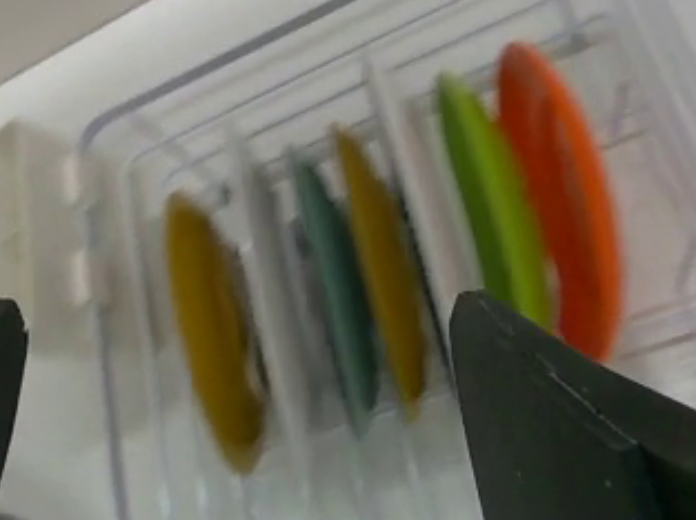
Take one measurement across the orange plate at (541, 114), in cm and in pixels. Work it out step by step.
Real span ≈ 13.5 cm
Opposite edges: (522, 42), (610, 350)
Apparent span = √((610 - 522)² + (350 - 42)²) = 320 px
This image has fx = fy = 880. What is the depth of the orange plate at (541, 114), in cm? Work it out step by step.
Distance from the camera = focal length × real span / apparent span = 880 × 13.5 / 320 = 37.1 cm
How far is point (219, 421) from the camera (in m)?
0.400
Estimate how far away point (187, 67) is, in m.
0.637
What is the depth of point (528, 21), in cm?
51.6
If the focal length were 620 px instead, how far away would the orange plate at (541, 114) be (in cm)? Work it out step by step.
Distance from the camera = focal length × real span / apparent span = 620 × 13.5 / 320 = 26.2 cm
